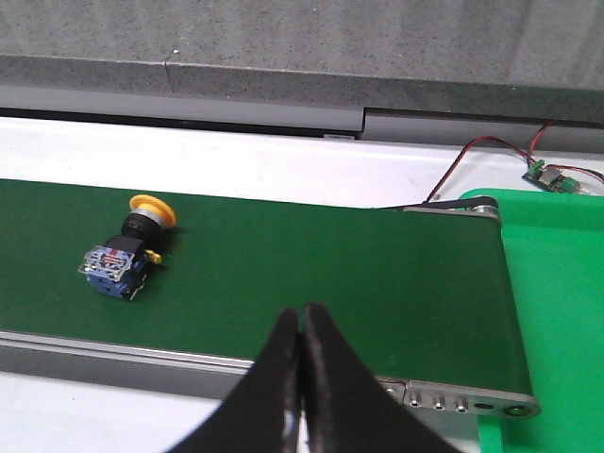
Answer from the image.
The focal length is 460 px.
Is it more than 60 cm from the camera to the spot at [454, 410]?
Nope
Can you measure the spot at [242, 269] to the spot at [454, 410] (centimeters)? Round it. Just the number.
17
Work out how far the spot at [239, 369] is from the camera's viewpoint. Report lengths in centimeters. Round it. Just the number.
30
I'd like to know the distance between the spot at [76, 402] and the spot at [182, 136]. Report lengths in centimeters. Round it. Just the number.
33
I want to know how far the spot at [239, 369] is from the spot at [399, 333]. Report lengths in centimeters. Round it. Just the number.
11
I want the depth gap: how far behind the spot at [524, 355] is the spot at [76, 402] (centimeters)? Round it. Just the number.
5
Which of the two, the spot at [242, 269] or the spot at [182, 136], is further from the camera?
spot at [182, 136]
Looking at this photo, what's the depth of the spot at [399, 333] (centimeters)? Round it. Just the number.
31
